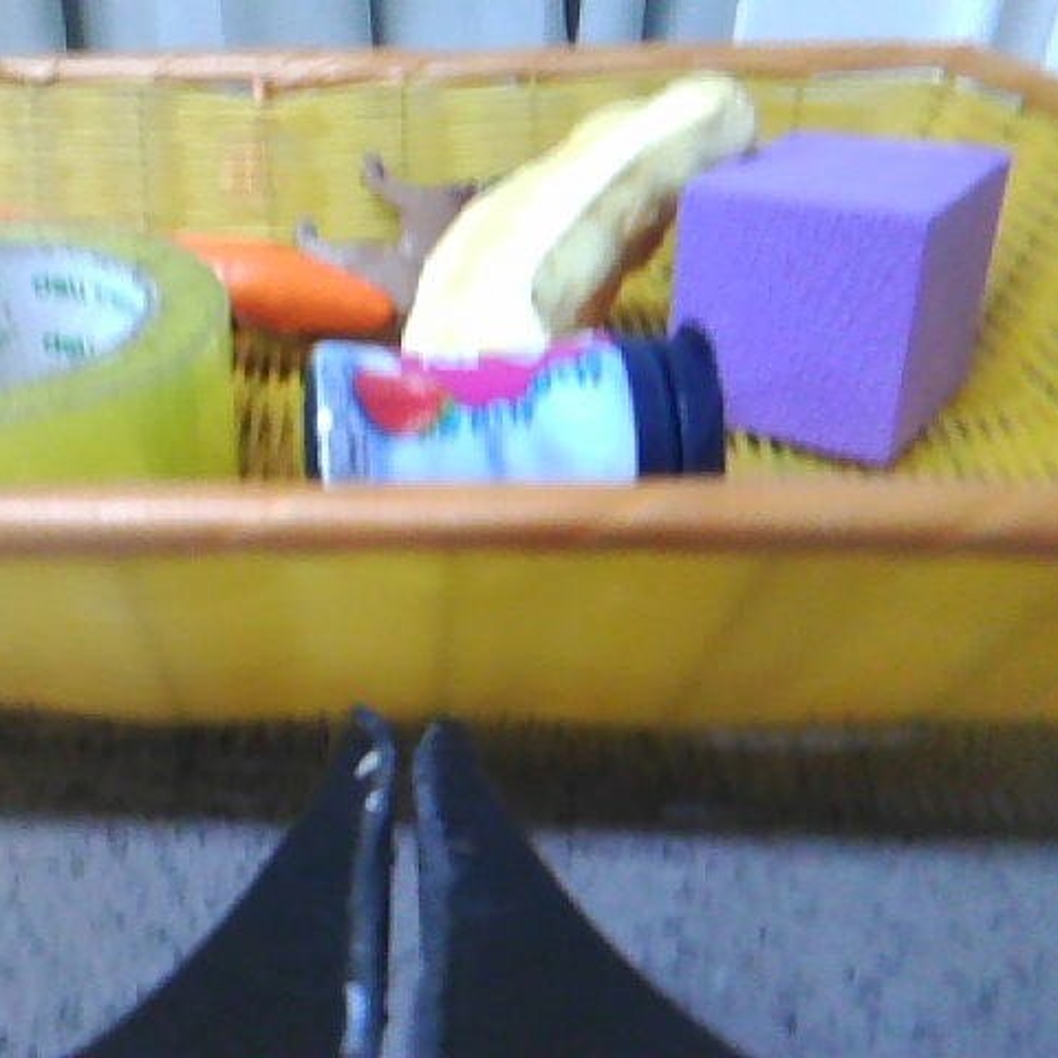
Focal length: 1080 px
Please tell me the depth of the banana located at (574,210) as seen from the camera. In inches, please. The camera is 11.3 inches from the banana located at (574,210).
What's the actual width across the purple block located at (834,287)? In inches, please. The purple block located at (834,287): about 3.2 inches.
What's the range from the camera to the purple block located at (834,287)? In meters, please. Approximately 0.251 meters.
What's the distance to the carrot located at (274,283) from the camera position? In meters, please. About 0.304 meters.
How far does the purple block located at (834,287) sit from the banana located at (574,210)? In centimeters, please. My estimate is 7.1 centimeters.
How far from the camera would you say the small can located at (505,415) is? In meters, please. Roughly 0.203 meters from the viewpoint.
